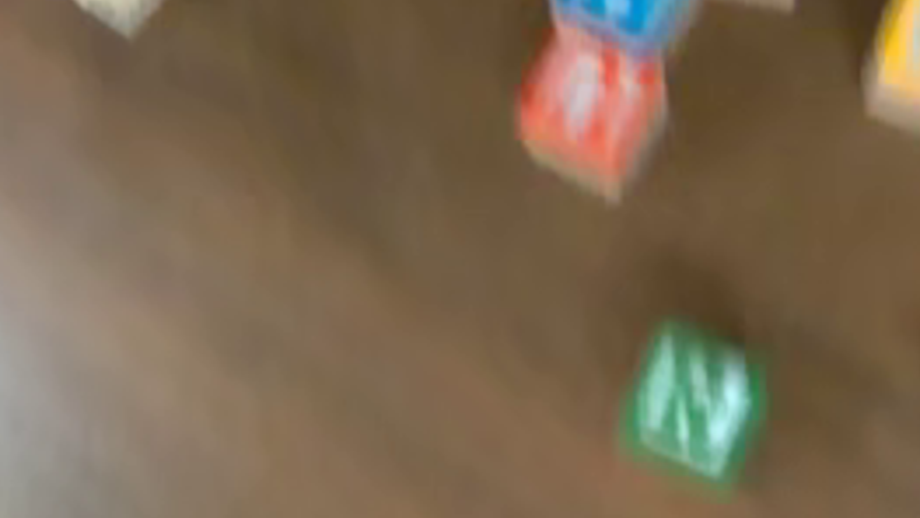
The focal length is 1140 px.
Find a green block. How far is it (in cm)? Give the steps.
Location: (694, 411)
Edge pixels: (639, 380), (756, 427)
Apparent size = √((756 − 639)² + (427 − 380)²) = 126 px
Physical size ≈ 3.2 cm
Depth = focal length × physical size ÷ apparent size = 1140 × 3.2 ÷ 126 = 29.0 cm
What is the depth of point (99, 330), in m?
0.358
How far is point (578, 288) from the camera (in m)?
0.327
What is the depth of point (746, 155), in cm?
31.8
